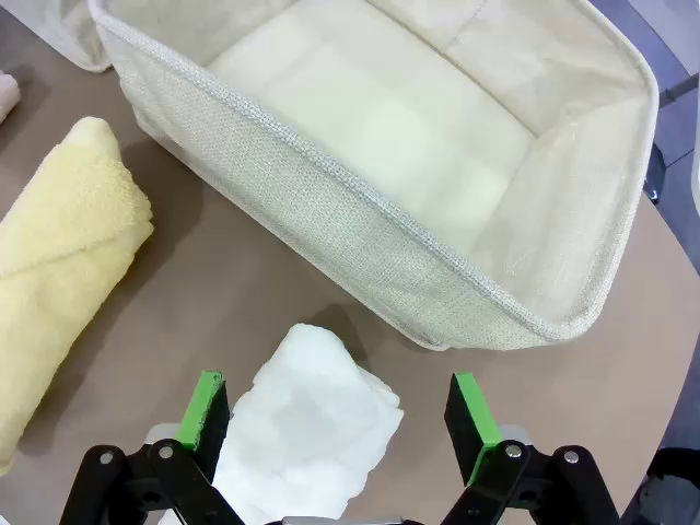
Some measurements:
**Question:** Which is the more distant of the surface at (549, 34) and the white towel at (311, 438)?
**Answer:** The surface at (549, 34).

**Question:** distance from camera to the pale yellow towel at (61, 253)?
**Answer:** 15.9 cm.

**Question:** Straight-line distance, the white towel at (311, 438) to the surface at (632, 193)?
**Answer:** 19.8 cm.

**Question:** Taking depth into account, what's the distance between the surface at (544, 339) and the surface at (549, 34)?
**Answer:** 22.6 cm.

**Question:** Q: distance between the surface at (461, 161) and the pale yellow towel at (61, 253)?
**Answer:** 26.2 cm.

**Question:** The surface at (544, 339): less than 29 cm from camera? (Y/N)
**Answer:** Y.

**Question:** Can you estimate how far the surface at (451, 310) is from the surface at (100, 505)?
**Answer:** 15.0 cm.

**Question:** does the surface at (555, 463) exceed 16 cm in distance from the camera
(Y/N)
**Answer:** N.

